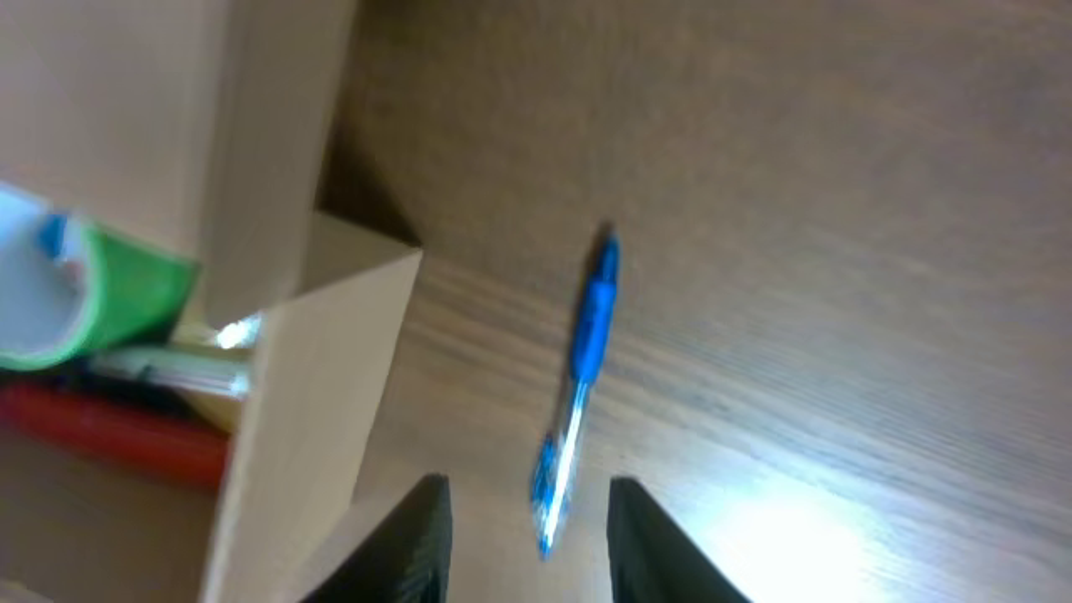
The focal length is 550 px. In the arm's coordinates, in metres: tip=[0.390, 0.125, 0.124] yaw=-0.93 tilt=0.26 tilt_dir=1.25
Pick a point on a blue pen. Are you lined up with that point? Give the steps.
Blue pen: at (587, 342)
Spot straight below the gripper: (580, 322)
Offset right in the image: about 0.003 m
Offset up in the image: about -0.008 m
Image right, in the arm's axes = (cos(yaw), sin(yaw)) = (cos(-0.93), sin(-0.93)) = (0.598, -0.802)
Image up, in the arm's axes = (-sin(yaw), cos(yaw)) = (0.802, 0.598)
Move = offset right * image right + offset up * image up = 0.003 * (0.598, -0.802) + (-0.008) * (0.802, 0.598) = (-0.005, -0.007) m
Goal = tip + move = (0.390, 0.125) + (-0.005, -0.007) = (0.385, 0.118) m
Distance to move = sqrt((-0.005)^2 + (-0.007)^2) = 0.009 m
Lined up (within 0.02 m)? 0.009 < 0.02, so yes
